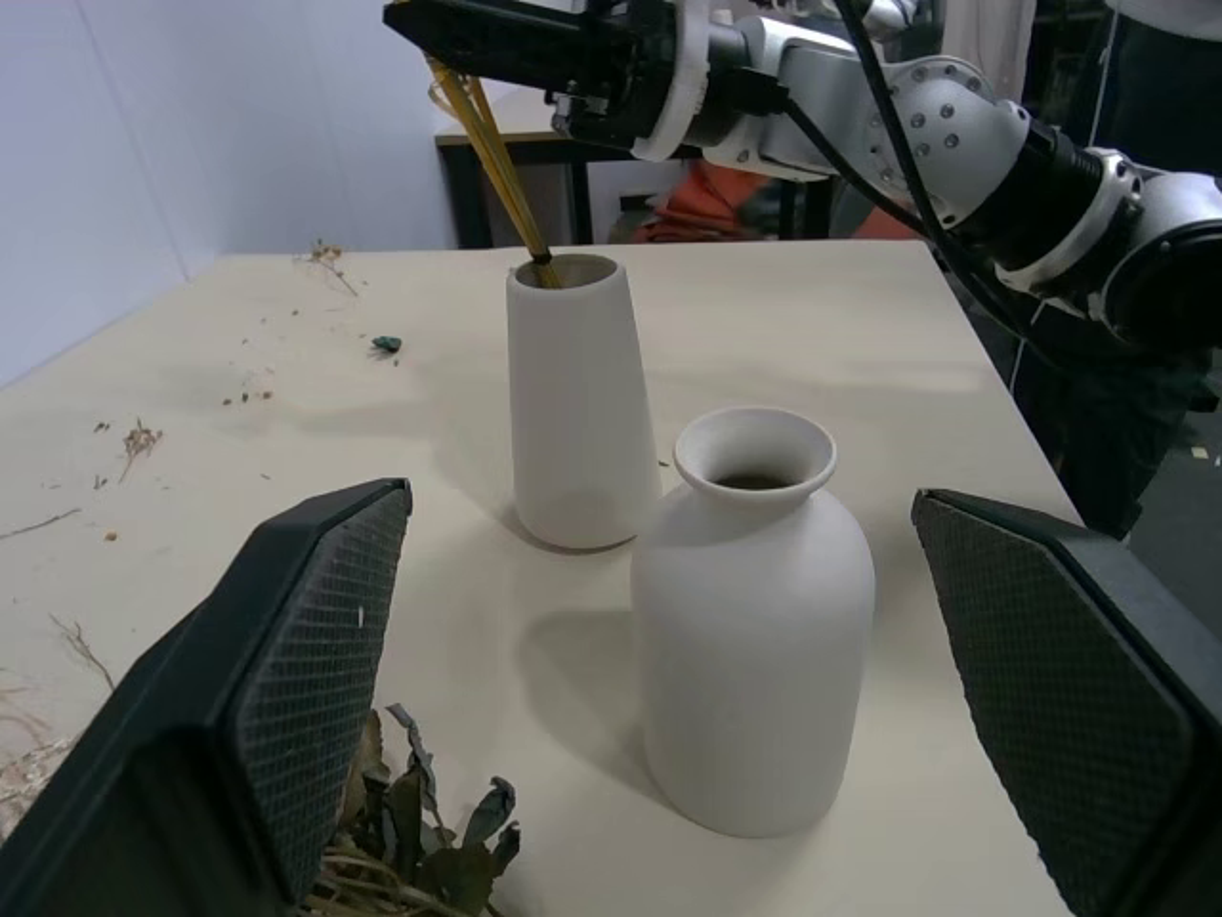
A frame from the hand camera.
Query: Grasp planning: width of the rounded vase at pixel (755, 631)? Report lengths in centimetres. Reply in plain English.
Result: The real width of the rounded vase at pixel (755, 631) is roughly 7.1 cm.
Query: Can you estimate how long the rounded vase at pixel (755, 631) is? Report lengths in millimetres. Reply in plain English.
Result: The span of the rounded vase at pixel (755, 631) along its longest direction is 145 mm.
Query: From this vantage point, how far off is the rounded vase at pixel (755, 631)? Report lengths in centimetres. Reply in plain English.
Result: From the viewpoint of this photo, the rounded vase at pixel (755, 631) is 21.1 cm away.
